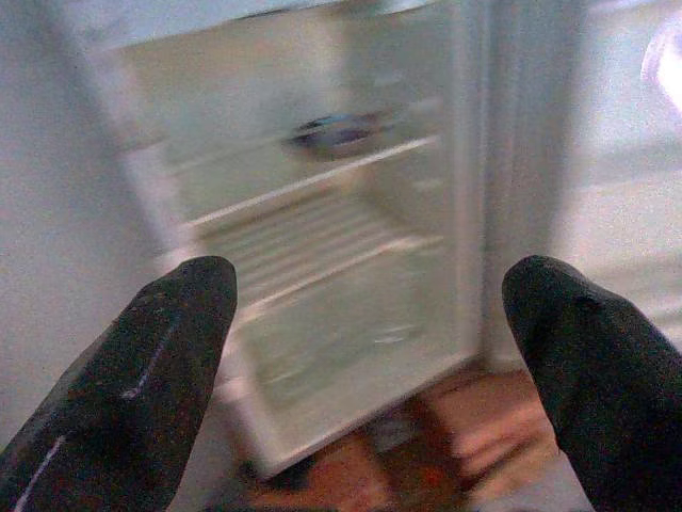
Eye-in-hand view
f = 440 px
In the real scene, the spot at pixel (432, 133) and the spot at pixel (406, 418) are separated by 587 millimeters, point to point.
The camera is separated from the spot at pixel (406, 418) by 893 millimeters.
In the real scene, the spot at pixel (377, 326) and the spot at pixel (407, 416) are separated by 201 millimeters, point to point.
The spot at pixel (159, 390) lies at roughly 63 millimeters from the camera.
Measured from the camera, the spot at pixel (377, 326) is 831 millimeters away.
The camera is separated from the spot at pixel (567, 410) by 77 millimeters.
